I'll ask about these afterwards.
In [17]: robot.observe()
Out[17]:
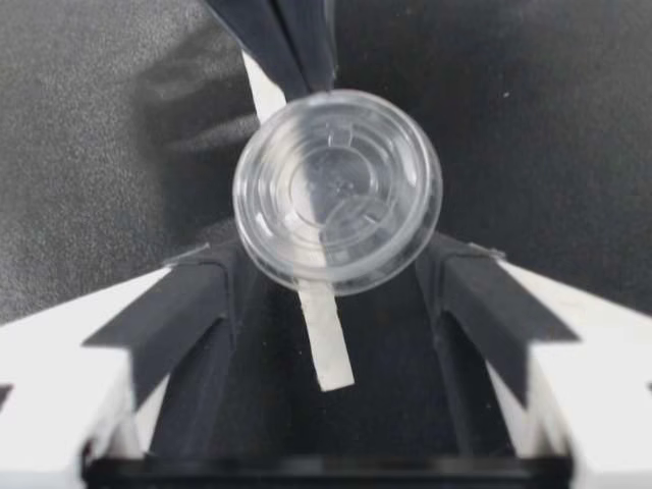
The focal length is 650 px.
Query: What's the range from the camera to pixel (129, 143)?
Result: 18.8 cm
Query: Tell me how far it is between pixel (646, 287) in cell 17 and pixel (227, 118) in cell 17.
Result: 11.5 cm
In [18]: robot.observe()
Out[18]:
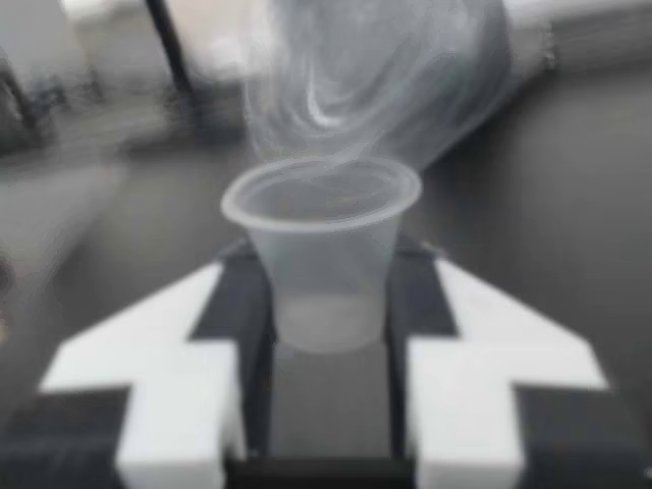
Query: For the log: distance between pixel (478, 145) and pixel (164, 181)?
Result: 28.1 cm
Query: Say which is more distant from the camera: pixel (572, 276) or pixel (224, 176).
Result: pixel (224, 176)
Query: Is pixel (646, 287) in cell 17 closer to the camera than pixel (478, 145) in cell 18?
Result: yes
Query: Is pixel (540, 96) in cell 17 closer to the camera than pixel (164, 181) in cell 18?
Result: yes
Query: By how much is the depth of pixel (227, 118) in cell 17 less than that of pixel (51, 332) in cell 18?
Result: 24.0 cm
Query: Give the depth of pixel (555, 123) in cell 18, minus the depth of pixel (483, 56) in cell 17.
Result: 33.0 cm
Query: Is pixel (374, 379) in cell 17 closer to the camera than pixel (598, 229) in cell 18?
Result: yes
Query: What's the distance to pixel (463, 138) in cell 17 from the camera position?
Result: 16.7 cm
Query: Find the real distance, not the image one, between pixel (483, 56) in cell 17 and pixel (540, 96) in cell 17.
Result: 1.9 cm
